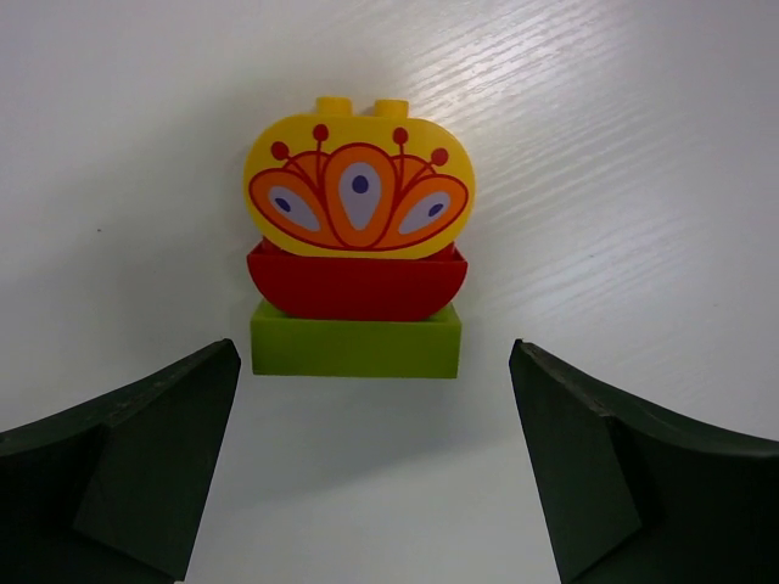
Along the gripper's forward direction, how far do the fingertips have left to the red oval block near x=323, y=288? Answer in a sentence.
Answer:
Along the tool axis, the red oval block near x=323, y=288 sits beyond the tool tip by 0.3 inches.
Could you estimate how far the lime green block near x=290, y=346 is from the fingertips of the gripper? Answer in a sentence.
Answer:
Measured from the fingertips, the lime green block near x=290, y=346 is 1.0 inches away.
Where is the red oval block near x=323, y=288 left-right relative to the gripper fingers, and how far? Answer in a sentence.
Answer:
The horizontal offset in the image from the tool tip to the red oval block near x=323, y=288 is 0.5 inches left.
